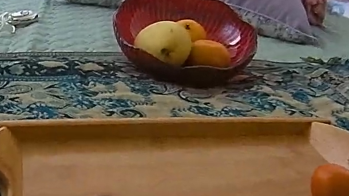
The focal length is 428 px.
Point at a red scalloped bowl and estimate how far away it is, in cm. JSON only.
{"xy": [153, 10], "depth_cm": 67.5}
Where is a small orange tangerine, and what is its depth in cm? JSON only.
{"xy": [333, 185], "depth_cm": 32.4}
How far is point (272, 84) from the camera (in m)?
0.614
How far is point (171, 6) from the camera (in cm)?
68.9
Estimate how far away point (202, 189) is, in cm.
34.6
